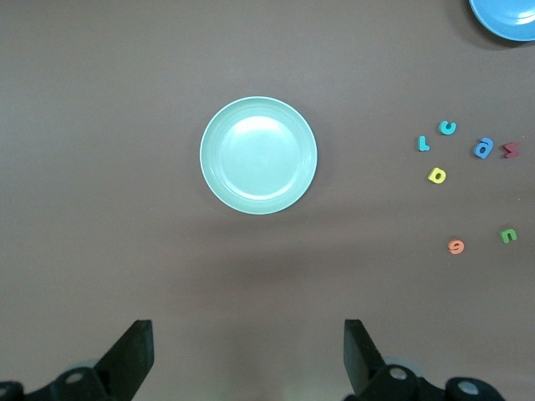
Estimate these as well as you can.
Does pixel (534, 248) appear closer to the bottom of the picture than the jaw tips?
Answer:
No.
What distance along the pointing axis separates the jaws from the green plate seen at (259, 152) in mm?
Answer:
408 millimetres.
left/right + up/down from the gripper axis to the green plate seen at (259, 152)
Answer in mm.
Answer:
9 millimetres to the left, 116 millimetres up.
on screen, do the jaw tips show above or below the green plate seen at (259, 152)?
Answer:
Below.
